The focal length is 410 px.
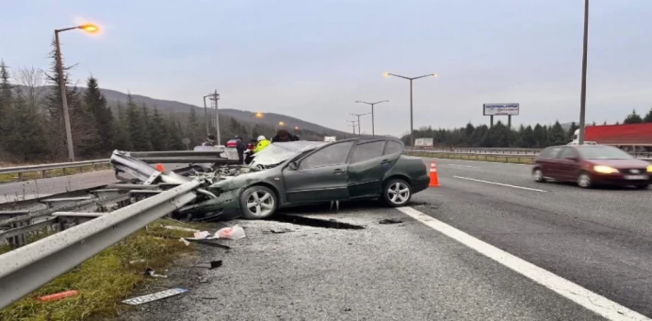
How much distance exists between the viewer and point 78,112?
167 ft

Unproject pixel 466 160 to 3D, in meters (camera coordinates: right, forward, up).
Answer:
(11.27, 32.81, 0.00)

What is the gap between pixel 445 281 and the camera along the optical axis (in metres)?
3.82

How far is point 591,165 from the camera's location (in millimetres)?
11461

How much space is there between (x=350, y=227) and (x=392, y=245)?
1318mm

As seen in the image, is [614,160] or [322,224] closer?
[322,224]

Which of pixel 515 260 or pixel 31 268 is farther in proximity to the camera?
pixel 515 260

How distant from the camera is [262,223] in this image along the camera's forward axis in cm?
671

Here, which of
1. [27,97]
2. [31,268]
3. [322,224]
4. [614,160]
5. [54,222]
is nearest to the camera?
[31,268]

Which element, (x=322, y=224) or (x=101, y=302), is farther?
(x=322, y=224)

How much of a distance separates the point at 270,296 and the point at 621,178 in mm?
11238

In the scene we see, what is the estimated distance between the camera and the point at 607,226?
6312 mm

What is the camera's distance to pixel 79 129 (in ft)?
155

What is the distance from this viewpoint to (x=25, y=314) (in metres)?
2.80

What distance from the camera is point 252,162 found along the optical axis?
29.2 ft

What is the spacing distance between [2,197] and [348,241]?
10.00m

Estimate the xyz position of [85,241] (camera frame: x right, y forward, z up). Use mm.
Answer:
(-1755, 2996, -592)

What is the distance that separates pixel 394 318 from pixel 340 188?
16.0ft

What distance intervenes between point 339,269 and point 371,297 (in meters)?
0.81

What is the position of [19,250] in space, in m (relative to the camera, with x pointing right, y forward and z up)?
(-1.68, 2.25, -0.49)

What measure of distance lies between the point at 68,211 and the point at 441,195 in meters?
8.40

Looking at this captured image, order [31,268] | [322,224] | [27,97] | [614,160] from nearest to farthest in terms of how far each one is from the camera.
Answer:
[31,268]
[322,224]
[614,160]
[27,97]

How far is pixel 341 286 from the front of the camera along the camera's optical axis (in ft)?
12.2
